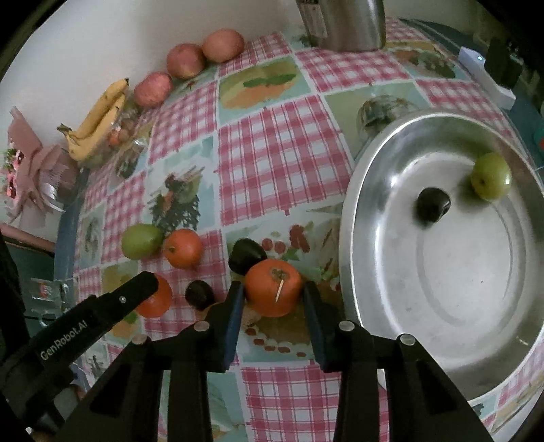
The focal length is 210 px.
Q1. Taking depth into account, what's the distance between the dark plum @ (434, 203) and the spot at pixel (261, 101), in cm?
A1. It comes to 21.0 centimetres.

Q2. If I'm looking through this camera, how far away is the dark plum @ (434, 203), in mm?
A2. Maybe 115 millimetres.

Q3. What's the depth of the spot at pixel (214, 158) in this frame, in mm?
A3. The depth is 213 millimetres.

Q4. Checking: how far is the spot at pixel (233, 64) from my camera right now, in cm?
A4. Estimated at 26.2 centimetres.

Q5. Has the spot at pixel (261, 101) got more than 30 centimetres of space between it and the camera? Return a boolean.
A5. false

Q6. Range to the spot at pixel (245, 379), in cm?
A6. 14.8 centimetres, roughly.

